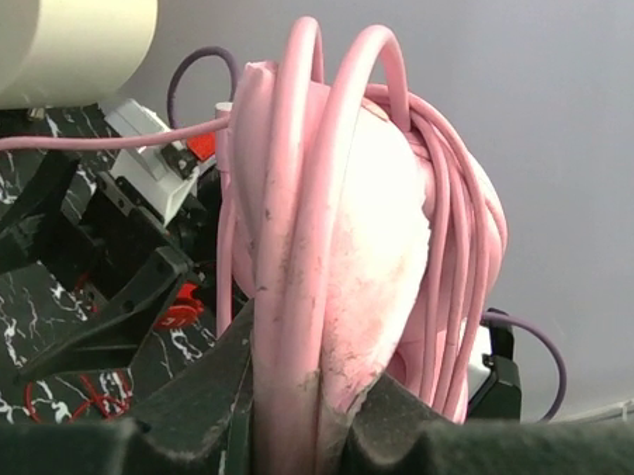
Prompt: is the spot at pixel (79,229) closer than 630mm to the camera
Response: Yes

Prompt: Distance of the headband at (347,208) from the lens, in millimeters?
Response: Maybe 96mm.

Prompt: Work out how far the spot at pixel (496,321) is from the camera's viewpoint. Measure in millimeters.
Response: Roughly 556mm.

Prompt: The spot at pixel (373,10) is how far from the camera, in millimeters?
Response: Approximately 765mm.

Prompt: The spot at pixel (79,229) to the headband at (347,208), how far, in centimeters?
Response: Somewhere around 37.7cm.

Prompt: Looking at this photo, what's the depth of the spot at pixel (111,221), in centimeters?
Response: 42.4cm.

